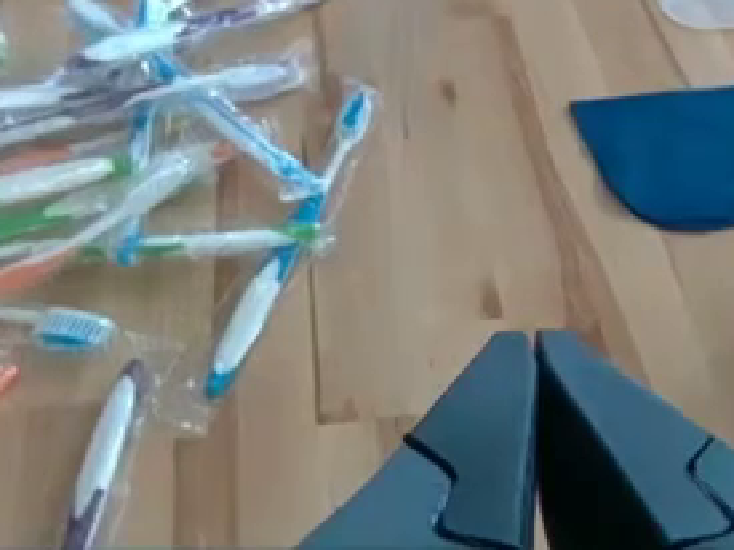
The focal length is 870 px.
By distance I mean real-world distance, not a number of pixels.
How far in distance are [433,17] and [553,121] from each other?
111 millimetres

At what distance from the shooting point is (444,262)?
0.417 metres

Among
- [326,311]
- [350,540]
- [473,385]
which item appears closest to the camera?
[350,540]

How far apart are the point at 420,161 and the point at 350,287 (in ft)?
0.287

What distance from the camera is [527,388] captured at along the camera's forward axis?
87 millimetres

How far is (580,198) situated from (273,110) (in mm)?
172

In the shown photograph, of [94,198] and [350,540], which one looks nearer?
[350,540]

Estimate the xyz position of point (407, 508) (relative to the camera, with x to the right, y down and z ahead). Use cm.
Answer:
(0.3, 1.7, 6.4)

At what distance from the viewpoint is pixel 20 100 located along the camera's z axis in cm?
45.1

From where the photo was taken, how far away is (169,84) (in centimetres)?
45.2

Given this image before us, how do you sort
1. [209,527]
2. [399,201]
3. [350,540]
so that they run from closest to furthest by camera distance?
[350,540] < [209,527] < [399,201]

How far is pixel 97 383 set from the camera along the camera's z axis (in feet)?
1.247

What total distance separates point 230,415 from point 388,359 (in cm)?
7.0

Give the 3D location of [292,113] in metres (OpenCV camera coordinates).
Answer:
(-0.039, -0.088, 0.477)

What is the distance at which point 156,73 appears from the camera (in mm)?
454

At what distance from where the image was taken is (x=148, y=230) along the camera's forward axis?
0.420m

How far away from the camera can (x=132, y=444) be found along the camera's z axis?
36.4 centimetres

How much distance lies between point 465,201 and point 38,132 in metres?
0.214

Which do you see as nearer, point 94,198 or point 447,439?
point 447,439

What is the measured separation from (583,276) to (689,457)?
0.350 m

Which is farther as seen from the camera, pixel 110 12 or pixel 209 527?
pixel 110 12

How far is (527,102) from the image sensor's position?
48.3 cm

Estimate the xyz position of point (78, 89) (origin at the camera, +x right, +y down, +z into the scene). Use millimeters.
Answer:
(-144, -94, 452)
